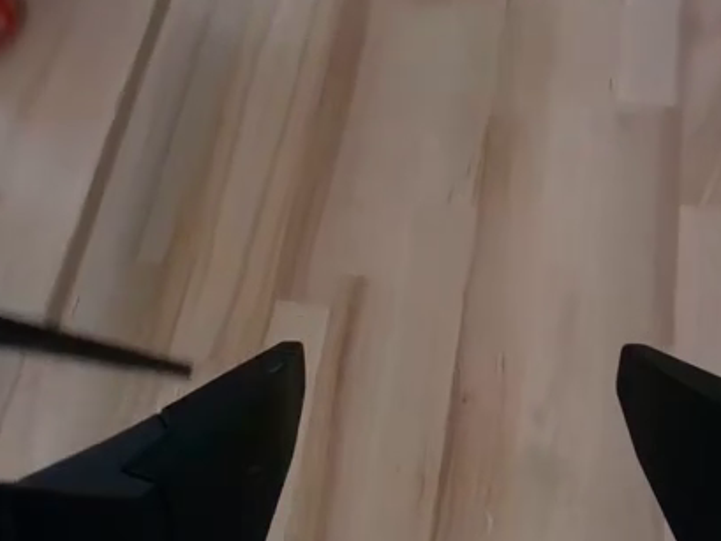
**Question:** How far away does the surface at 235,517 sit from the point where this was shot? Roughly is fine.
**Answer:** About 8 centimetres

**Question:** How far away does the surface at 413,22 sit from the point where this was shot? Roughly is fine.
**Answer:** About 47 centimetres

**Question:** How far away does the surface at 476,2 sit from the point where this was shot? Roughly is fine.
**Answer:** About 46 centimetres

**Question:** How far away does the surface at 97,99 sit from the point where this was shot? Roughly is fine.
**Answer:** About 32 centimetres

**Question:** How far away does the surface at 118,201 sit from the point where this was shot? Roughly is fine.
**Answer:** About 48 centimetres

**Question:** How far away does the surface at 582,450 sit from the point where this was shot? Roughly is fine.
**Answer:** About 35 centimetres

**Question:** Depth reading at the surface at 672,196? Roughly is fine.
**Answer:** About 38 centimetres

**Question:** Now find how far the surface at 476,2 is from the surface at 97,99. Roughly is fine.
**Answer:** About 31 centimetres

